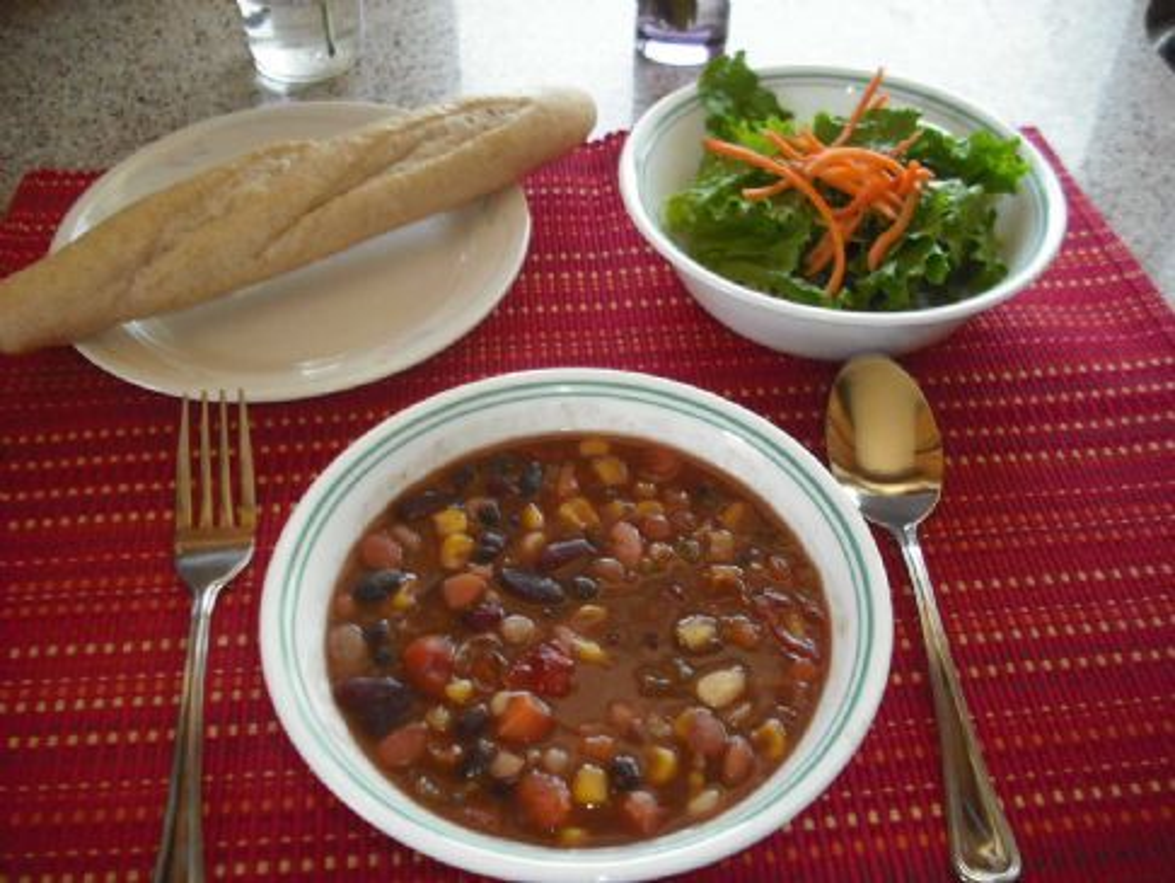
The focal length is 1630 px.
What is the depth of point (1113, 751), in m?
0.486
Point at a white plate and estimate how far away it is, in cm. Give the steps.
Position in the image: (308, 301)
Endpoints: (51, 247), (516, 272)
Apparent span = √((516 - 51)² + (272 - 247)²) = 466 px
Real span ≈ 17.1 cm
Distance from the camera = focal length × real span / apparent span = 1630 × 17.1 / 466 = 59.8 cm
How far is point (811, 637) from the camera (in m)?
0.473
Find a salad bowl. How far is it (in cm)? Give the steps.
Position in the image: (808, 322)
Endpoints: (620, 187), (1055, 245)
Apparent span = √((1055 - 620)² + (245 - 187)²) = 439 px
Real span ≈ 15.9 cm
Distance from the camera = focal length × real span / apparent span = 1630 × 15.9 / 439 = 59.0 cm
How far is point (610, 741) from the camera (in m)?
0.455
